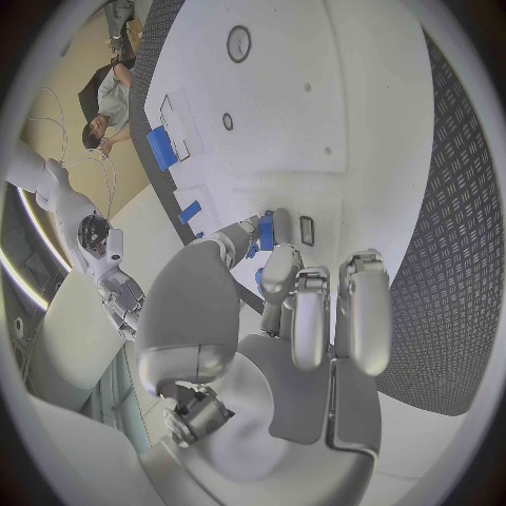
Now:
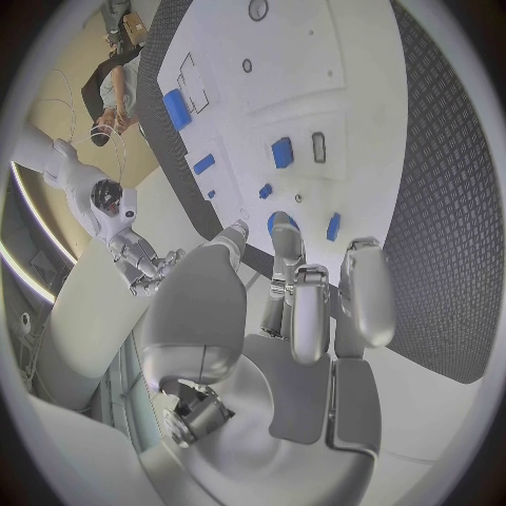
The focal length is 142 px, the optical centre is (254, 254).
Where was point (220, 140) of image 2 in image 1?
[206, 190]
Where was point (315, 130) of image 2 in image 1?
[304, 213]
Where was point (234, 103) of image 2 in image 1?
[217, 159]
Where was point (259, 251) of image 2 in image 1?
[248, 291]
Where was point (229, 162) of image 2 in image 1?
[215, 213]
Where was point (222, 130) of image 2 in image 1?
[207, 181]
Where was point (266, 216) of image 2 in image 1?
[253, 271]
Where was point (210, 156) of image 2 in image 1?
[196, 203]
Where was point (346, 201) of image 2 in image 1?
[334, 280]
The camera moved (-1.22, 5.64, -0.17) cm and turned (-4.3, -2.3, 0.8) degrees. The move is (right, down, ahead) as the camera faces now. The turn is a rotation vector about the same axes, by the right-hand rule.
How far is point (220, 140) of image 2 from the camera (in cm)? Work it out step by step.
Match in image 1: (206, 190)
Lens distortion: too large to triangulate
Depth: about 19.9 cm
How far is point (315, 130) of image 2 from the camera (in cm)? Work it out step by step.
Match in image 1: (304, 213)
Lens distortion: too large to triangulate
Depth: about 10.5 cm
